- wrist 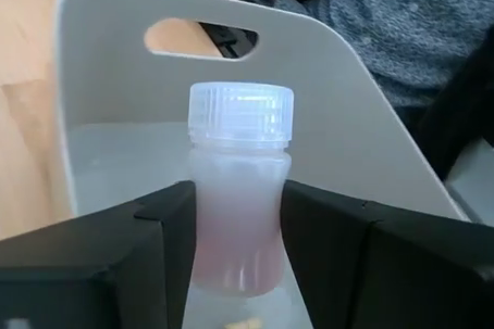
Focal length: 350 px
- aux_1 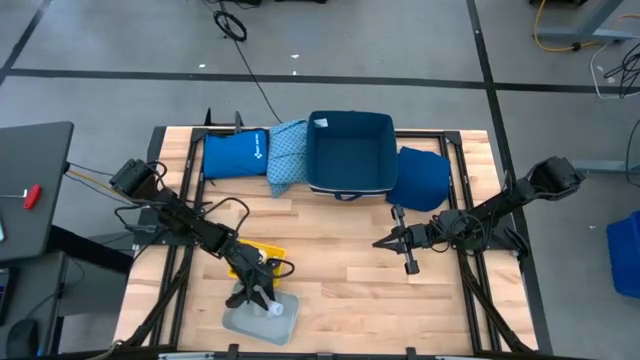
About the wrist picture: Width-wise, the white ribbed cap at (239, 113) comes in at 0.016 metres.
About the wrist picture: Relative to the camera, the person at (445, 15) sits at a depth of 0.507 metres.
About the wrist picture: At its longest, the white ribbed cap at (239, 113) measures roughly 0.029 metres.
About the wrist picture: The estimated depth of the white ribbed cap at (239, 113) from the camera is 0.093 metres.
